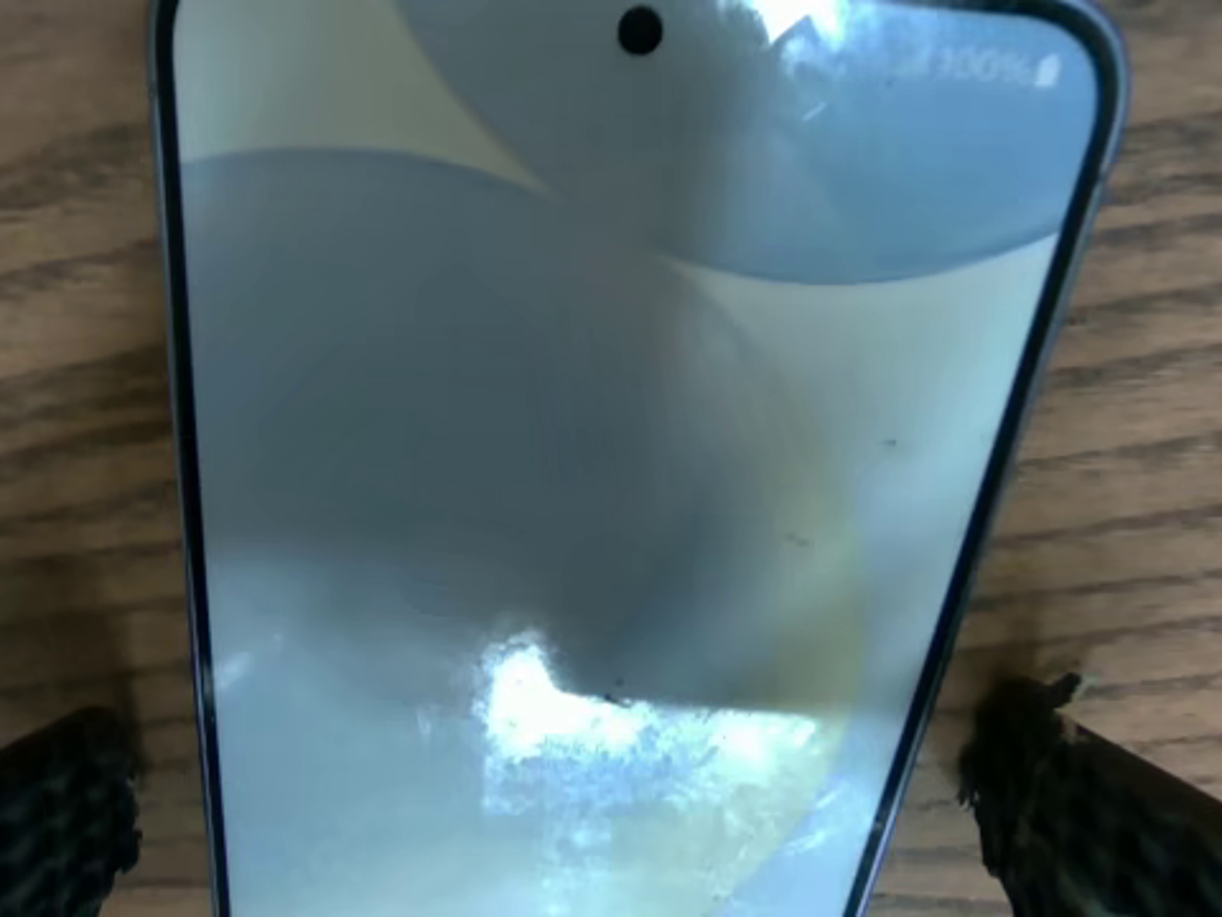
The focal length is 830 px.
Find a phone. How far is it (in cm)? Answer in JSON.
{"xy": [622, 258], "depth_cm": 6.9}
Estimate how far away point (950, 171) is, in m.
0.07
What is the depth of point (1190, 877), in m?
0.07
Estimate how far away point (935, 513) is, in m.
0.08
